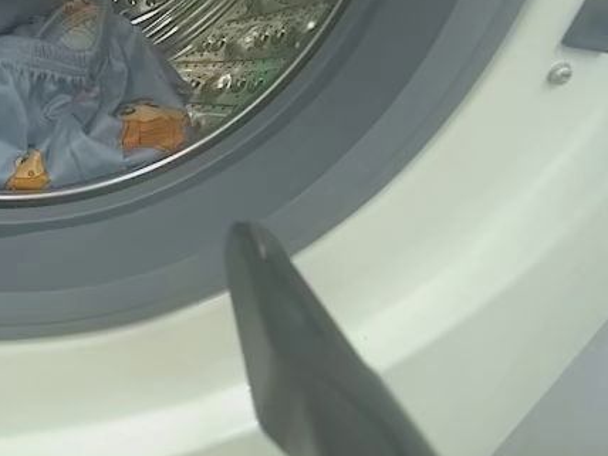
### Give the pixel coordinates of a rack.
no rack in this image

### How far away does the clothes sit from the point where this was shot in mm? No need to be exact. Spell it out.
three hundred fourteen millimetres

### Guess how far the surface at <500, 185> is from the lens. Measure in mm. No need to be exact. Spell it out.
three hundred five millimetres

